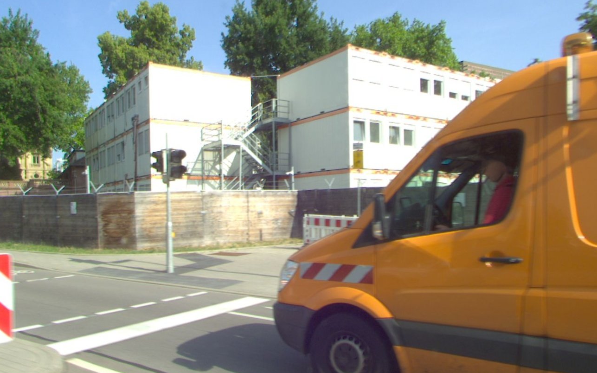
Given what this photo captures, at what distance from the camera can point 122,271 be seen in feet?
38.1

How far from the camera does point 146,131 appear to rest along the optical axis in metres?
24.3

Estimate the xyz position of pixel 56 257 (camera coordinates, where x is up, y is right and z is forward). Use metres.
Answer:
(-2.18, -7.81, 14.00)

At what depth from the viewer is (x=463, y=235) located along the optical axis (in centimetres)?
333

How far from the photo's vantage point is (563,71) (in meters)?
3.25

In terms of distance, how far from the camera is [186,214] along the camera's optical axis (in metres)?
16.8

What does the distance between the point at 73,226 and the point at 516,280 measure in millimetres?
17215

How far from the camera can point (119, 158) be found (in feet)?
95.5

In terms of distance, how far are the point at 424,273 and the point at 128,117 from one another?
86.9 feet

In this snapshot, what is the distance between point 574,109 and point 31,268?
43.5 ft

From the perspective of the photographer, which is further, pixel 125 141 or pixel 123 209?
pixel 125 141

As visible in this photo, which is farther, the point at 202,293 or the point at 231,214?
the point at 231,214

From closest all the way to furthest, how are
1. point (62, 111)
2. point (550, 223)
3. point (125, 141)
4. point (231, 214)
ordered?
point (550, 223) → point (231, 214) → point (125, 141) → point (62, 111)

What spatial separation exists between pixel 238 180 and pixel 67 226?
1087 centimetres

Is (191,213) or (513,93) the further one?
(191,213)

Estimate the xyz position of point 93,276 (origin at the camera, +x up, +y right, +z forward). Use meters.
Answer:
(-2.17, -5.12, 10.94)

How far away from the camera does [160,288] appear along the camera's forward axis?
368 inches

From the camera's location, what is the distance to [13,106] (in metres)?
30.5

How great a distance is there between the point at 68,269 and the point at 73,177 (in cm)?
5132

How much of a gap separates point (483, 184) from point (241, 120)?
2251 cm

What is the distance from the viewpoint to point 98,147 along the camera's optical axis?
111 ft

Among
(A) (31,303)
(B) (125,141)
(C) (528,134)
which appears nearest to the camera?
(C) (528,134)

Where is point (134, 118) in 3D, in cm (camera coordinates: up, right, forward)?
(367, -934, 2543)
